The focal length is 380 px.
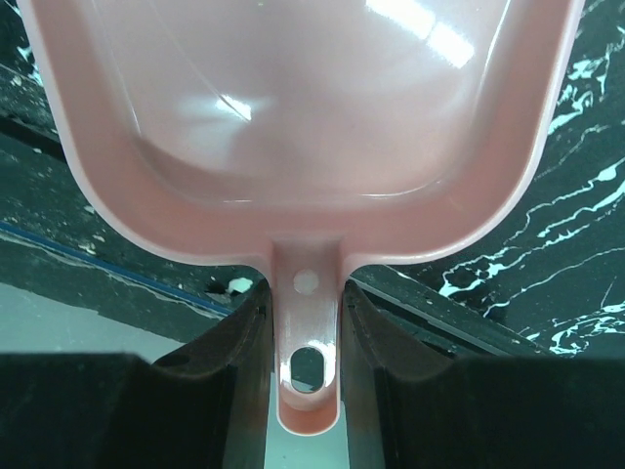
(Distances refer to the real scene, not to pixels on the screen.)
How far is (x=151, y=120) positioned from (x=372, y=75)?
0.077 meters

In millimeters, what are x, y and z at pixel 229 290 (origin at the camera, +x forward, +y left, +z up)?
(237, 51, -32)

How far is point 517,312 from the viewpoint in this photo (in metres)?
0.237

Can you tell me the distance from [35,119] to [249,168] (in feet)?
0.323

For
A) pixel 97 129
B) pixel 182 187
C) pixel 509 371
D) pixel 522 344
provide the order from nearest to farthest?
pixel 509 371, pixel 97 129, pixel 182 187, pixel 522 344

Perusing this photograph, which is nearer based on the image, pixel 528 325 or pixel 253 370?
pixel 253 370

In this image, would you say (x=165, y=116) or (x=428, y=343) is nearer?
(x=165, y=116)

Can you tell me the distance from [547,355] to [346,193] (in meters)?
0.226

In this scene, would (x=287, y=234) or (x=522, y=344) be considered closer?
(x=287, y=234)

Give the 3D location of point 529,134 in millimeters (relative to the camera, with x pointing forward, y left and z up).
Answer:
(112, -64, 31)

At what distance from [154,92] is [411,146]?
0.091m

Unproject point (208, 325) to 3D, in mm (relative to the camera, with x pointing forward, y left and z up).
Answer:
(259, 71, -59)

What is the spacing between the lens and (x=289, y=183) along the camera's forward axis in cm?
14.3

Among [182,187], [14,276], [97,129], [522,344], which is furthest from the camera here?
[522,344]

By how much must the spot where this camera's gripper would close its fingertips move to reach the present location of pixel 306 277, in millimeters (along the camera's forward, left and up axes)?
(-14, 1, 6)

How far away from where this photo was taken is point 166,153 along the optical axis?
136mm

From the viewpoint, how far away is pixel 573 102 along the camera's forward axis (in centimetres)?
14.0

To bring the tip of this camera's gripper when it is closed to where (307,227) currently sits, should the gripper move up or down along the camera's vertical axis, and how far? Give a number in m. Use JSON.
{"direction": "up", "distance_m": 0.024}

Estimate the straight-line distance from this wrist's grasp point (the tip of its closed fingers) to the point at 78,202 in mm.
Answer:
129

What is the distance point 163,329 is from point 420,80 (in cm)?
23.1

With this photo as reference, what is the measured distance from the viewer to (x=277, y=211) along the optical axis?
143mm

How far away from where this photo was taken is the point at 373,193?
0.146 meters

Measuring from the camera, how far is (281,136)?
13.7 centimetres

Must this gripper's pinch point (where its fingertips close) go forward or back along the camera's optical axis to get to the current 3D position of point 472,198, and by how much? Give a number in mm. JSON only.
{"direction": "back", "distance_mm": 20}

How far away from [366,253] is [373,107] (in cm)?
5.1

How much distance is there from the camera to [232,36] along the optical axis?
4.75 inches

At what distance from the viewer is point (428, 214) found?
13.7 centimetres
